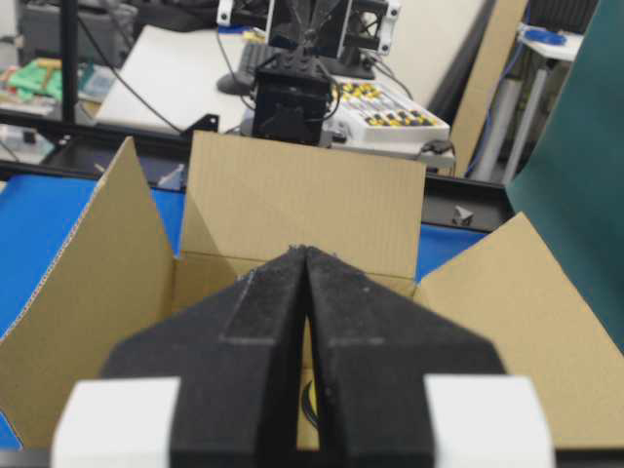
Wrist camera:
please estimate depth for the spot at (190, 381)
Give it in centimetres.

8.5

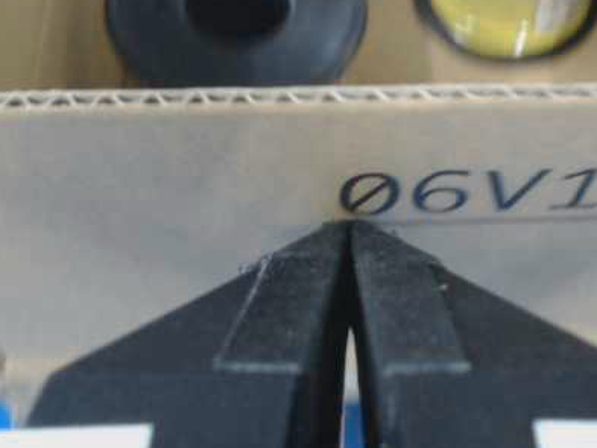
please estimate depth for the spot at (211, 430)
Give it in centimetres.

8.6

